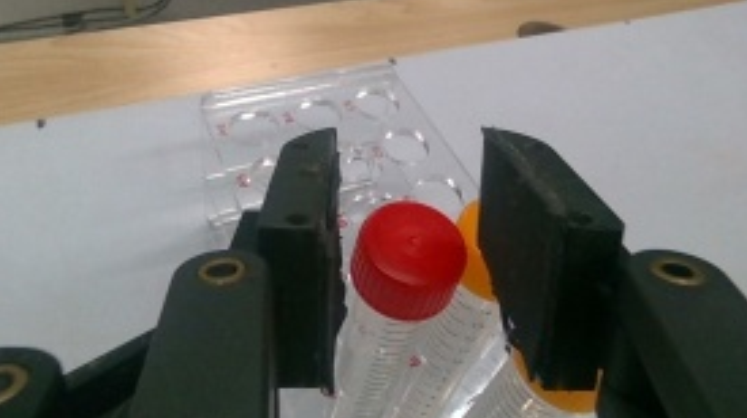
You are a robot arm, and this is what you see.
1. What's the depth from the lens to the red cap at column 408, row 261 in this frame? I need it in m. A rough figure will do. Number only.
0.09
